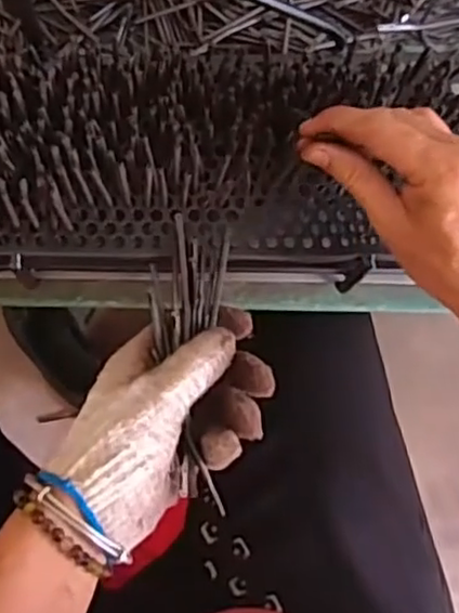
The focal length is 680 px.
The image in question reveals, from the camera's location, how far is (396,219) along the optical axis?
0.351 m

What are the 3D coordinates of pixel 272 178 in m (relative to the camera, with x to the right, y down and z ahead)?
(0.026, -0.084, 0.431)

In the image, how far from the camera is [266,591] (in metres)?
0.484

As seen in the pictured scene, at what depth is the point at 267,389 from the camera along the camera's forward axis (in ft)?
1.297

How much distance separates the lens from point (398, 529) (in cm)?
53.1

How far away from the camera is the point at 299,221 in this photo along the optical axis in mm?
443

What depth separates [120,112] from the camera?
0.392m

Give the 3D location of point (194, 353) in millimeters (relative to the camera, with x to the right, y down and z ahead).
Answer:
(-21, 22, 378)

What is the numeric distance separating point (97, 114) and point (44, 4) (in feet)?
0.589

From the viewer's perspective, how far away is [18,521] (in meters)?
0.339

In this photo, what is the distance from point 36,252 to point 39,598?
0.588ft

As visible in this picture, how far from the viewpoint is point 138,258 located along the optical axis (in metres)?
0.412

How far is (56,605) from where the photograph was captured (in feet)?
1.124

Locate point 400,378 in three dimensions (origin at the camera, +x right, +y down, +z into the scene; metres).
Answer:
(0.252, 0.096, 1.130)
